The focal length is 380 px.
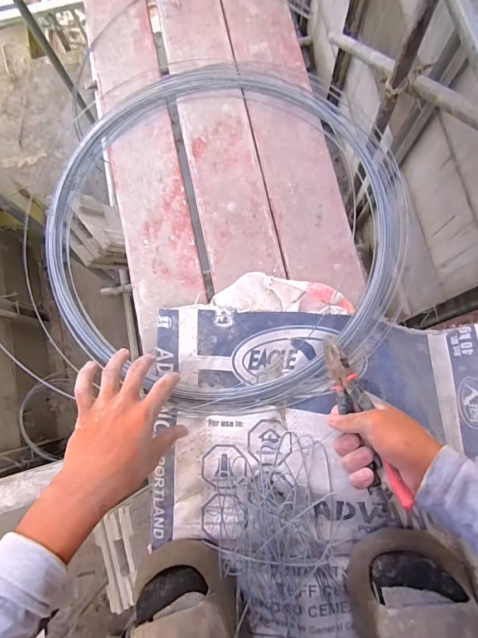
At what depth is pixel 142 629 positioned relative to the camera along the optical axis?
1.375 feet

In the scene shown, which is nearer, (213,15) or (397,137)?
(213,15)

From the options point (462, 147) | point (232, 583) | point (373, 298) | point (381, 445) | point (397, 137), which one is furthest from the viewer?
point (397, 137)

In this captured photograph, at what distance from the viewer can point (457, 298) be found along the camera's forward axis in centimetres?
154.0

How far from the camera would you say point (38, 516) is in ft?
1.031

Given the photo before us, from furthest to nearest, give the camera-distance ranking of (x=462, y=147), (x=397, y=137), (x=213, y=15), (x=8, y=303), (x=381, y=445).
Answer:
1. (x=8, y=303)
2. (x=397, y=137)
3. (x=462, y=147)
4. (x=213, y=15)
5. (x=381, y=445)

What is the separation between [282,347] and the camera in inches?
19.89

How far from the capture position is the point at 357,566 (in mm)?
440

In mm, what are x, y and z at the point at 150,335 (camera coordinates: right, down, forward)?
(-121, 23, 527)

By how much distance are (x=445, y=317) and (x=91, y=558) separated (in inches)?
78.37

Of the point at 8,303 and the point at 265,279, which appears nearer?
the point at 265,279

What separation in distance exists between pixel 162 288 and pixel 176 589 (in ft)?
1.199

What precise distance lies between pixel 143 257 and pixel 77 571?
1.912 meters

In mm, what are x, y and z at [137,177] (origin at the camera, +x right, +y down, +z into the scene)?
(-150, -209, 567)

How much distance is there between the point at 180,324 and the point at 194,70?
39.6 centimetres

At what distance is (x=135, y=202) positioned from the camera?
0.559 meters

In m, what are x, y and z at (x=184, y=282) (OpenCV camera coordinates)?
(-0.076, -0.051, 0.536)

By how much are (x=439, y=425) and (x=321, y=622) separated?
0.271 metres

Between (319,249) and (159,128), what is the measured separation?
30.4 cm

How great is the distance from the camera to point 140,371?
1.365ft

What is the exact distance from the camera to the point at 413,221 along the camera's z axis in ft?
5.737

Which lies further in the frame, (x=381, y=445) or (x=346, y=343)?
(x=346, y=343)

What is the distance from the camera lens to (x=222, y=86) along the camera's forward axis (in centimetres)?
58.2
